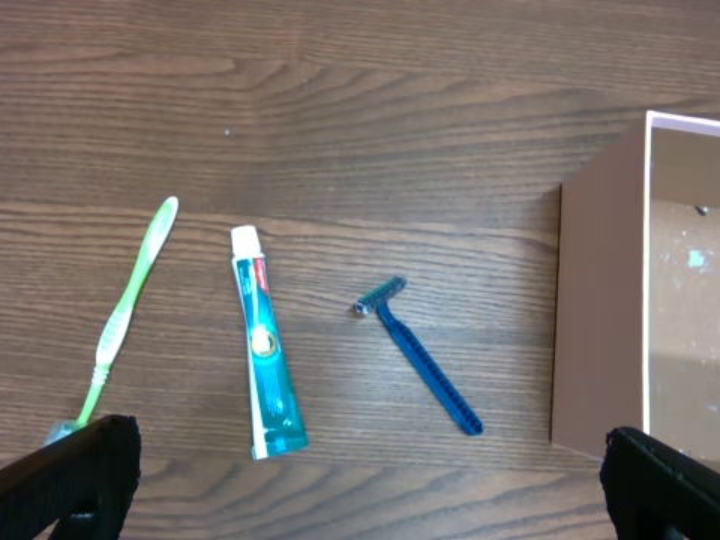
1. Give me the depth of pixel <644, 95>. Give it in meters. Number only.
0.376
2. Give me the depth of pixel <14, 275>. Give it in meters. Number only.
0.321
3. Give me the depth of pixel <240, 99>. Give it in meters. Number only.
0.357
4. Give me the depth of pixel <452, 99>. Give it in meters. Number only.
0.366
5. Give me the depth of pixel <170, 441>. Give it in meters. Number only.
0.303
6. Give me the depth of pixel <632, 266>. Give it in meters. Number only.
0.249
